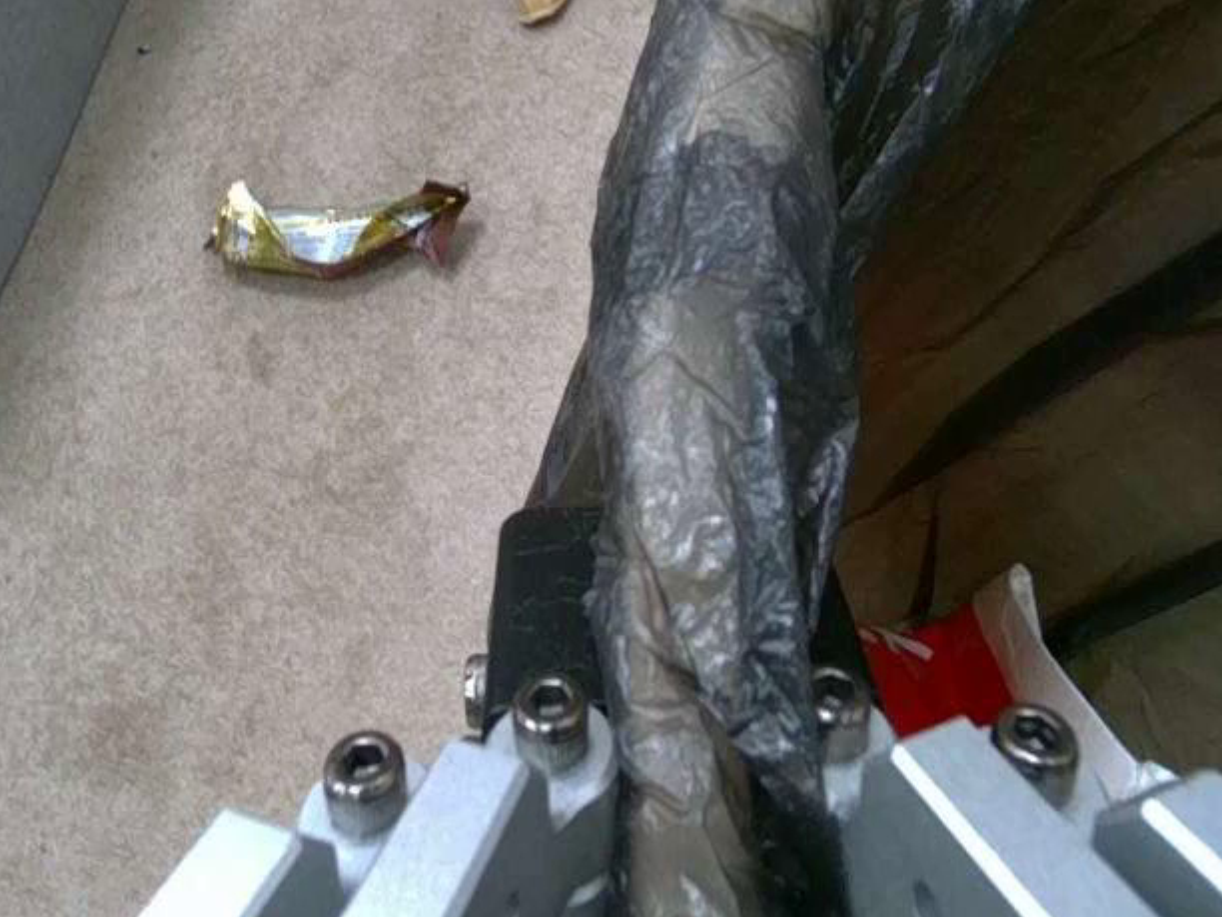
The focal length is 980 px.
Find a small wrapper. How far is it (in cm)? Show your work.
Pixel: (324, 242)
Edge pixels: (212, 230), (452, 230)
Apparent size = 452 - 212 = 240 px
Physical size ≈ 16.6 cm
Distance = focal length * physical size / apparent size = 980 * 16.6 / 240 = 67.8 cm
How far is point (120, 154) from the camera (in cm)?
78.4
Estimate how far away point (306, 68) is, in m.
0.80
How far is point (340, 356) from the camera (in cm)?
64.7
